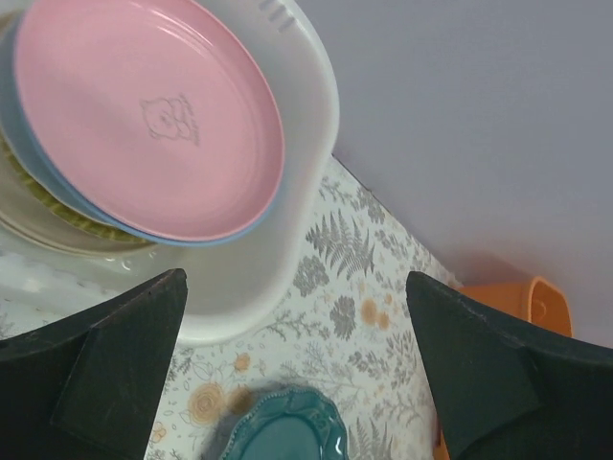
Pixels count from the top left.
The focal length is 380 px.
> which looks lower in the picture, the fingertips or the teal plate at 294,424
the teal plate at 294,424
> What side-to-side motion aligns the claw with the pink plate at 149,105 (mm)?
left by 109 millimeters
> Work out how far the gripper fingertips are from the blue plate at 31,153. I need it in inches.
roughly 7.8 inches
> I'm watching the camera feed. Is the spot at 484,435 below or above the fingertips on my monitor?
below
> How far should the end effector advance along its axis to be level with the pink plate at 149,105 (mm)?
roughly 165 millimeters
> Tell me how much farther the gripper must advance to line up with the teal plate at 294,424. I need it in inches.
roughly 1.1 inches
